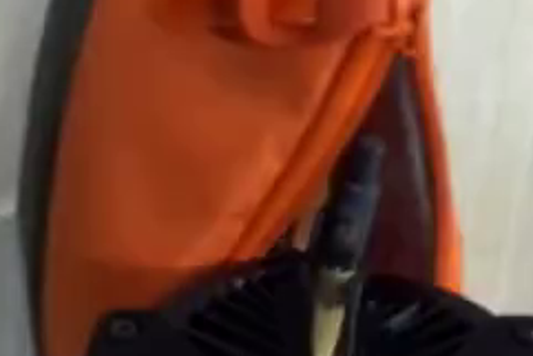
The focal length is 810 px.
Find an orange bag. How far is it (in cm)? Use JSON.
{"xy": [257, 29], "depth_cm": 18.0}
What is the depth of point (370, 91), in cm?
20.2
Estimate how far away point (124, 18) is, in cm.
20.1
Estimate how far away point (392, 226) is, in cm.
20.7
